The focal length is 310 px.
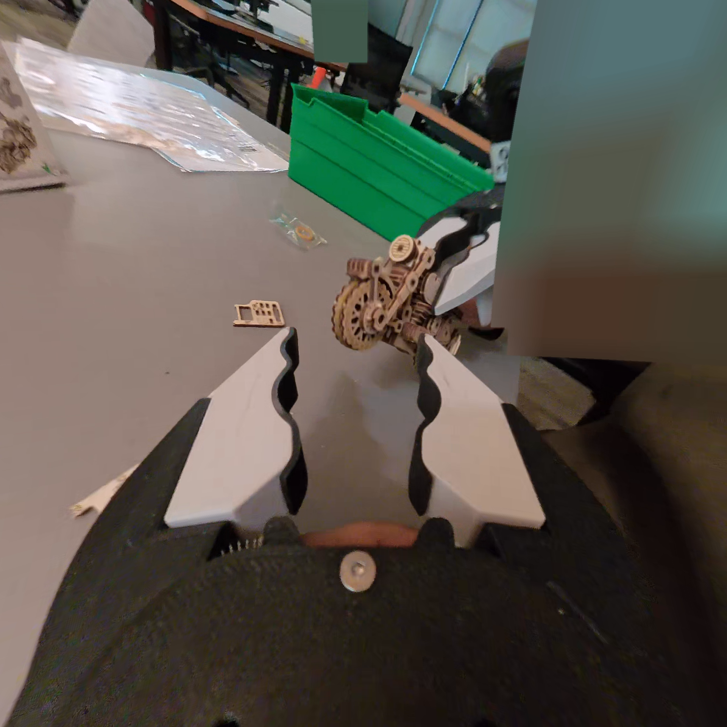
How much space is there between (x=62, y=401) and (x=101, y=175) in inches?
9.85

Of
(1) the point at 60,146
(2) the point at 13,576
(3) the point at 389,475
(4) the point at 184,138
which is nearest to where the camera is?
(2) the point at 13,576

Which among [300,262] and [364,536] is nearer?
[364,536]

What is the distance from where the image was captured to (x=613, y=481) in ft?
0.662

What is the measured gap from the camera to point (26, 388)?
149mm

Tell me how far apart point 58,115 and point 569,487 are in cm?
52.9

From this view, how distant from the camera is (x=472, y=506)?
0.211 feet

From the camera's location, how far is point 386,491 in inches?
7.26

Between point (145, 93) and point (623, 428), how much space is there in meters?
0.711

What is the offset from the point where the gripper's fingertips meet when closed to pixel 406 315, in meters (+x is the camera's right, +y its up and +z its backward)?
(0.023, 0.012, -0.013)

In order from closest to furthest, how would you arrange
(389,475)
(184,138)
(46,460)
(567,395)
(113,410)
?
1. (46,460)
2. (113,410)
3. (389,475)
4. (184,138)
5. (567,395)

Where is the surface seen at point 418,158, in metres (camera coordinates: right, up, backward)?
(0.094, 0.351, -0.521)

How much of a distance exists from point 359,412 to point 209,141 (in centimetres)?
45.3

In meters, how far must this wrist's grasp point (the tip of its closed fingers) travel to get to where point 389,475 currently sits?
0.096

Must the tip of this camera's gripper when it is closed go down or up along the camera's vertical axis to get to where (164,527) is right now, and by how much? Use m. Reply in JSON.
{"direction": "down", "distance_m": 0.047}

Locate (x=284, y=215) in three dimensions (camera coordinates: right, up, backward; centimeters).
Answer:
(-9.4, 17.6, -36.3)

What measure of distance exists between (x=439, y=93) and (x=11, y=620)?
6.062 ft

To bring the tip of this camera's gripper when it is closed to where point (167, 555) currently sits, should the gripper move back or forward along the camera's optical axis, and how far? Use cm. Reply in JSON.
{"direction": "back", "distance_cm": 9.7}

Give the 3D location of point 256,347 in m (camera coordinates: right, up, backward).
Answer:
(-0.077, 0.012, -0.219)

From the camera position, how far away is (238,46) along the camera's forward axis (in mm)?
1831

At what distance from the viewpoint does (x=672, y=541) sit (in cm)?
15.4

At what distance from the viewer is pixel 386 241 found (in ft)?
1.390

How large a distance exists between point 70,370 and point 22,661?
0.121 m

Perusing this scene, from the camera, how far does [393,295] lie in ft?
0.488

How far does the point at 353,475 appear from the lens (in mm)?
184

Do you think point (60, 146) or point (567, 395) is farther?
point (567, 395)

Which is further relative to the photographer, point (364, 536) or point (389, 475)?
point (389, 475)
